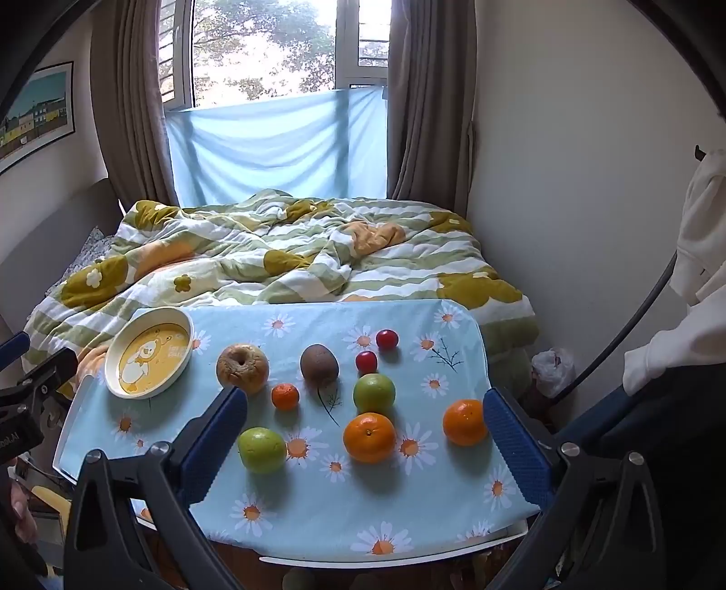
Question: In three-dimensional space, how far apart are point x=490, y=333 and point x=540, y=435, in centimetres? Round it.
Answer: 57 centimetres

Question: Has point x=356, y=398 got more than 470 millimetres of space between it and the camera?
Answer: no

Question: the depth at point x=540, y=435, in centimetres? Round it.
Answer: 7 centimetres

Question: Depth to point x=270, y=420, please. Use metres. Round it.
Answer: 0.33 metres

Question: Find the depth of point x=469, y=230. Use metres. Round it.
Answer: 1.13 metres

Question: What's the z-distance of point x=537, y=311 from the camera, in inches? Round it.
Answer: 33 inches

